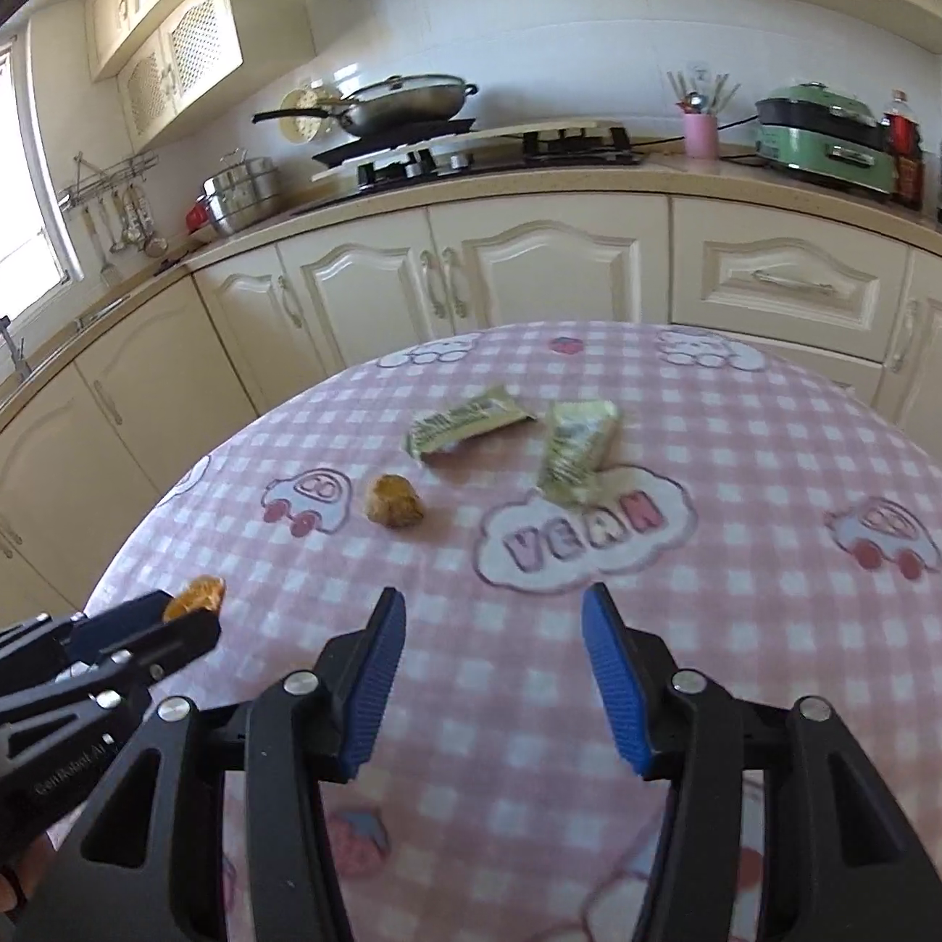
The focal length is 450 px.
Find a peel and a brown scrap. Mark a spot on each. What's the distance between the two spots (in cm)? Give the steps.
Peel: pixel (196, 593), depth ≈ 15.4 cm
Brown scrap: pixel (394, 501), depth ≈ 19.8 cm
Difference in the image plane ≈ 8.9 cm
Depth difference = 19.8 − 15.4 = 4.4 cm
Total distance = √(difference in the image plane² + depth difference²) = √(8.9² + 4.4²) = 9.9 cm
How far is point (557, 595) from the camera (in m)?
0.17
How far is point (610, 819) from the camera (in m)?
0.10
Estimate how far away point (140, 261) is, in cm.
113.8
